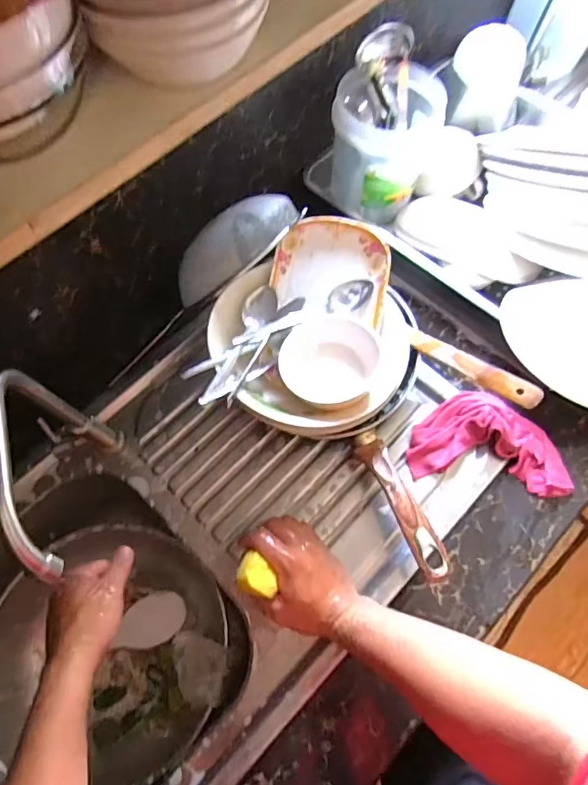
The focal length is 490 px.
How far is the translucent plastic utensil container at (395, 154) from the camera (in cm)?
67.8
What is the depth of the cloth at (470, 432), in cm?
58.7
